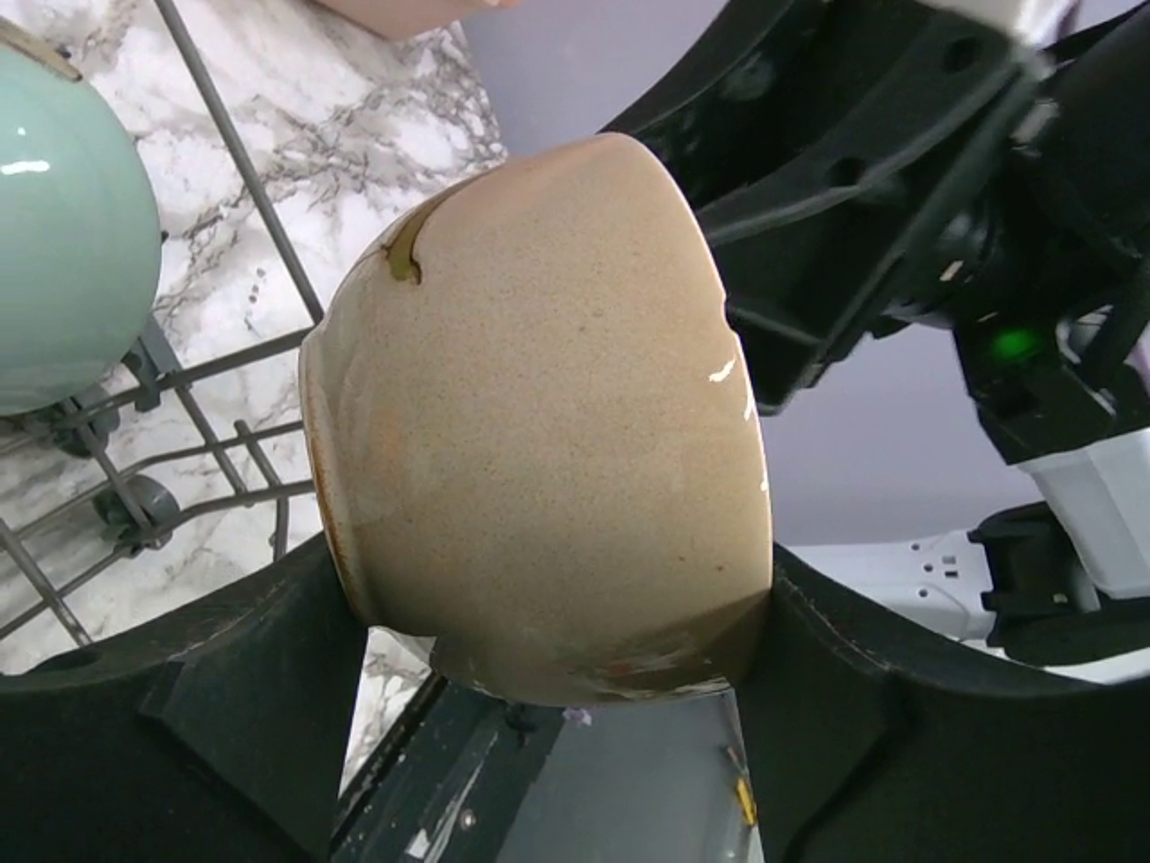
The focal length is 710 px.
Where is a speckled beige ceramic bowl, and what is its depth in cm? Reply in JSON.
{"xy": [532, 423], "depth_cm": 10.0}
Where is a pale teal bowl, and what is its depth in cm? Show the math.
Position in the image: (78, 202)
Endpoints: (80, 76), (80, 391)
Span in the image = 391 − 76 = 315 px
True span ≈ 9.1 cm
Distance from the camera = focal length × true span ÷ span in the image = 710 × 9.1 ÷ 315 = 20.5 cm
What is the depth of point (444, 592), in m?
0.108
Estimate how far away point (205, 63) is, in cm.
40.2
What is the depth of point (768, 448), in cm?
79.4
